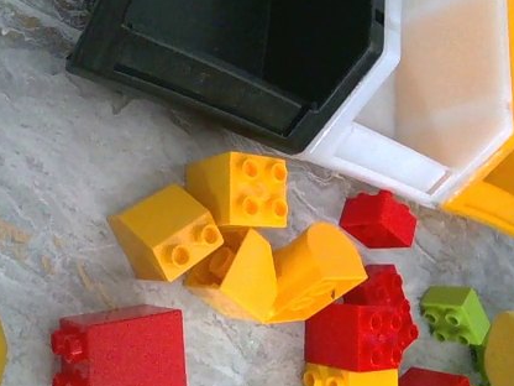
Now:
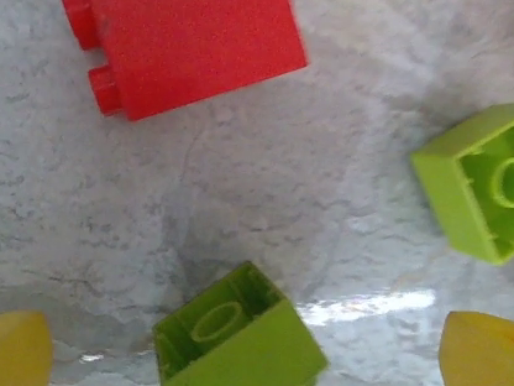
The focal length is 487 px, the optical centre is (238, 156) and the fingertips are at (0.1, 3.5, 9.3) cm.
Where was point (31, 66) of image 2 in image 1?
[13, 356]
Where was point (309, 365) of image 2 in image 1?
out of view
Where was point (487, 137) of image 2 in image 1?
out of view
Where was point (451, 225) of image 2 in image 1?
out of view
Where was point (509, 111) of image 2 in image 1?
out of view
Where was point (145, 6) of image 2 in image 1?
[114, 360]
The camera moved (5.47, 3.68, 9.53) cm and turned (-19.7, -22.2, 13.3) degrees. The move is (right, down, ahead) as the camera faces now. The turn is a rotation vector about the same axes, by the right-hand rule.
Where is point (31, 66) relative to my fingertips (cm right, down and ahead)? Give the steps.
In image 1: (13, 356)
Lens distortion: small
With the camera's turn undone = (13, 356) rotated by (19.7, 22.2, -13.3) degrees = (250, 189)
Disparity in x = 250 − 31 = 219 px
Pixels from centre = 250 − 238 = 12 px
Depth = (focal length × move right − pixels from centre × move ahead) / disparity = (487 × 5.47 − 12 × 9.53) / 219 = (2663.89 − 114.36) / 219 = 2549.53 / 219 = 11.6 cm
Right of the camera = (x − centre x) × depth / focal length = (31 − 238) × 11.6 / 487 = -4.9 cm
Down from the camera = (y − centre y) × depth / focal length = (66 − 156) × 11.6 / 487 = -2.1 cm
Offset = (right, down, depth) − fingertips = (-4.9, -2.1, 11.6) − (0.1, 3.5, 9.3) = (-5.0, -5.6, 2.3) cm
Would the fingertips close on that exact spot? no
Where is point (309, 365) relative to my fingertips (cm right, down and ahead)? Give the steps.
In image 1: out of view, so can't triangulate
Depth ≈ 10.1 cm
Right of the camera = (x − centre x) × depth / focal length = (309 − 238) × 10.1 / 487 = 1.5 cm
Down from the camera = (y − centre y) × depth / focal length = (365 − 156) × 10.1 / 487 = 4.3 cm
Offset = (right, down, depth) − fingertips = (1.5, 4.3, 10.1) − (0.1, 3.5, 9.3) = (1.4, 0.8, 0.8) cm
Would the fingertips close on that exact spot? maybe
